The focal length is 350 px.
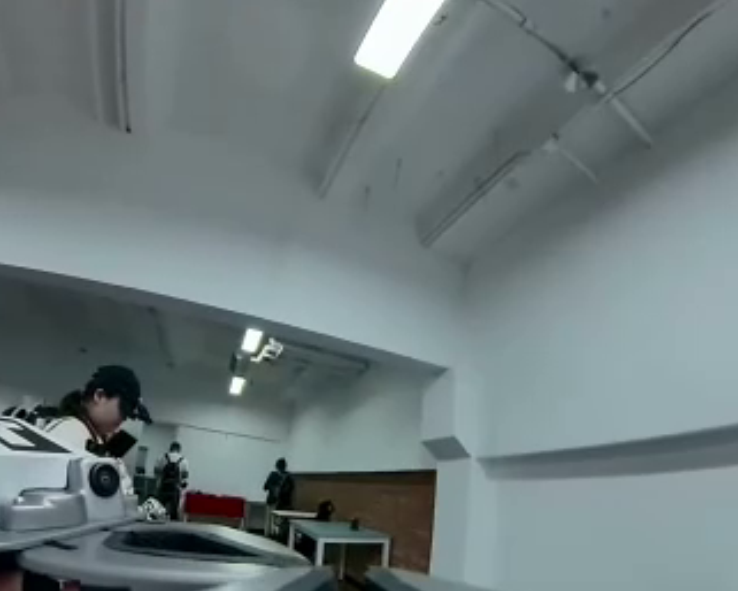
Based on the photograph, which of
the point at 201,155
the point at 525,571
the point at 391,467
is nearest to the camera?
the point at 525,571

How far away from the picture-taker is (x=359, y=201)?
3294 millimetres

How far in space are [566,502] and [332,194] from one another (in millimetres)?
2962

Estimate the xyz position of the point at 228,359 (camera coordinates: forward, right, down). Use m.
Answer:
(6.188, -2.676, 1.146)

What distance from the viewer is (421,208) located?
3328mm

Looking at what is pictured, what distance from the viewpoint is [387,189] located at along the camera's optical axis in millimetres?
3170

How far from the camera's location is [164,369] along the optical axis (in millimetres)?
5741

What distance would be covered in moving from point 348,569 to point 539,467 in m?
3.269

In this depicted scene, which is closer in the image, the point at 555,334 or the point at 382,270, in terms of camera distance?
the point at 555,334

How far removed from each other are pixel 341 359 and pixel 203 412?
114.76 inches

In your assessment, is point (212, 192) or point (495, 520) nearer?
point (495, 520)

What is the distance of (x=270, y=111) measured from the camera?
2589 millimetres

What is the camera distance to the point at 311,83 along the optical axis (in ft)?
7.861

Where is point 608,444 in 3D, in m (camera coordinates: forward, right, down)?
(1.617, 1.371, 0.756)

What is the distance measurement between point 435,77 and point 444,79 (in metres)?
0.168

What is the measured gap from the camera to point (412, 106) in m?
2.337

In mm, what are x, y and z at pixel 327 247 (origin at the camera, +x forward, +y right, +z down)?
(2908, -337, -404)

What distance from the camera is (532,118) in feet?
7.652

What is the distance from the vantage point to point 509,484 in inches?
88.93

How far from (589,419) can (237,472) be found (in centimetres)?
570.9

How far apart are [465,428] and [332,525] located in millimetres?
2546

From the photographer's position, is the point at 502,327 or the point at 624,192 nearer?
the point at 624,192

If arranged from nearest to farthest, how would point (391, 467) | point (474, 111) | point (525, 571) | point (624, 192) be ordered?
point (525, 571) < point (624, 192) < point (474, 111) < point (391, 467)
